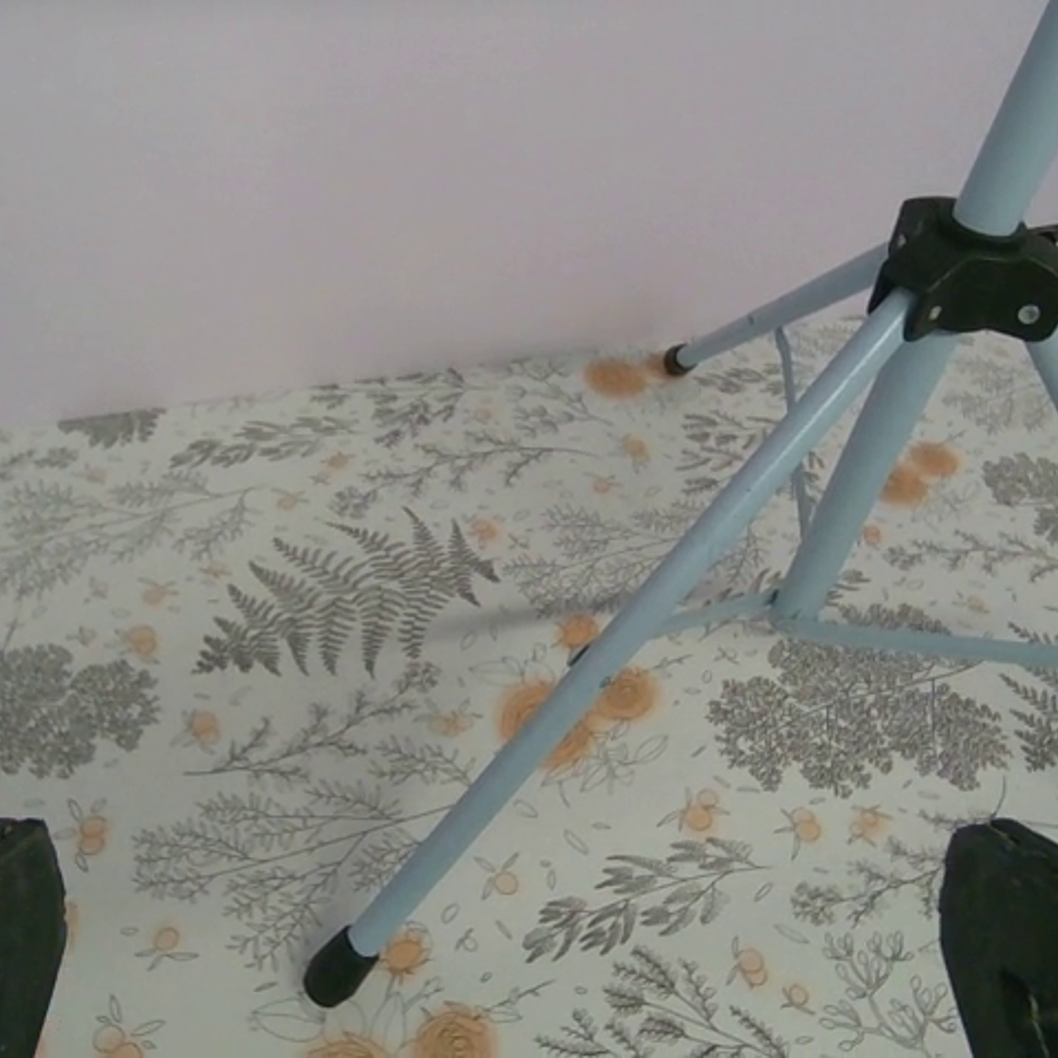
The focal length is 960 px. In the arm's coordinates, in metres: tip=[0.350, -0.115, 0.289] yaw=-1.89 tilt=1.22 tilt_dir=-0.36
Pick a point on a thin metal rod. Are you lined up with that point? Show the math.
Thin metal rod: pixel (869, 351)
Where the gripper would land if lowered vertically: below the image
Error right in the image ≈ 0.119 m
Error up in the image ≈ 0.200 m
Image right, in the arm's axes = (cos(yaw), sin(yaw)) = (cos(-1.89), sin(-1.89)) = (-0.314, -0.949)
Image up, in the arm's axes = (-sin(yaw), cos(yaw)) = (0.949, -0.314)
Move = error right · image right + error up · image up = 0.119 · (-0.314, -0.949) + 0.200 · (0.949, -0.314) = (0.152, -0.176) m
New position = tip + move = (0.350, -0.115) + (0.152, -0.176) = (0.502, -0.291) m
Length of the move = √(0.152² + (-0.176)²) = 0.233 m
Lined up (within 0.02 m)? 0.233 ≥ 0.02, so no
